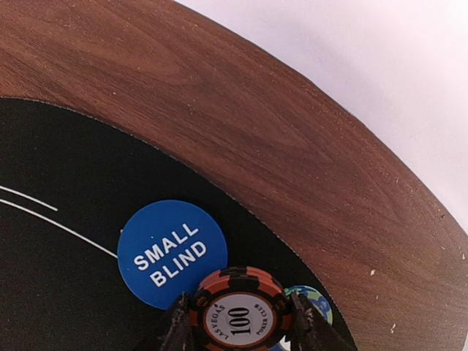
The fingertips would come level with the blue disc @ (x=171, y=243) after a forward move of 0.017 m.
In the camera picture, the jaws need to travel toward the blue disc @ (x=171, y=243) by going up.
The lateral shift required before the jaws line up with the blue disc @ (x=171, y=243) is 0.030 m to the left.
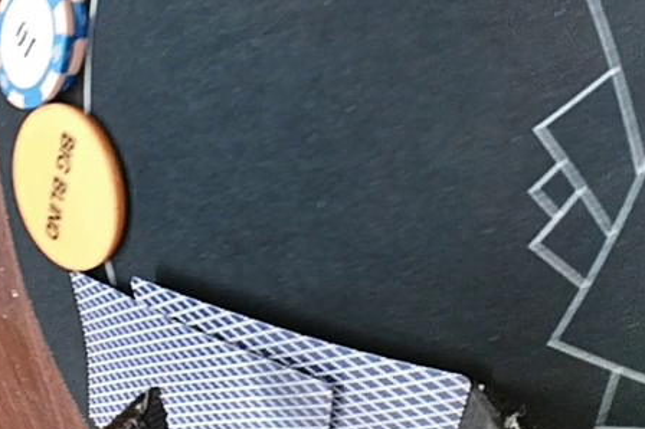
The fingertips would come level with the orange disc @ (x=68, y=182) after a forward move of 0.049 m.
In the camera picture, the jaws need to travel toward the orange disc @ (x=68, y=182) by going up.
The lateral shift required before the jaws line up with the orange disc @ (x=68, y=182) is 0.069 m to the left.
